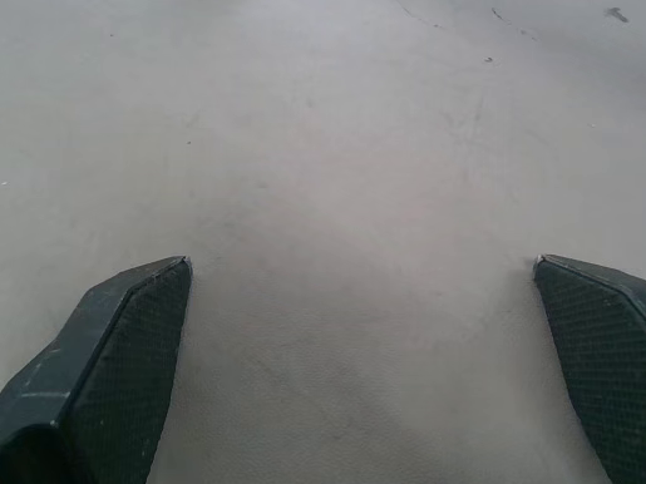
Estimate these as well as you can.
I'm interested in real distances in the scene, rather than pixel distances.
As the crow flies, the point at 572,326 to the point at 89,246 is 0.10 m.
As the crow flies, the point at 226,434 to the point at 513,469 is 0.05 m.
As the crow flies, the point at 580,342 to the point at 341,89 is 0.09 m.
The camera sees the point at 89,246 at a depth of 0.11 m.
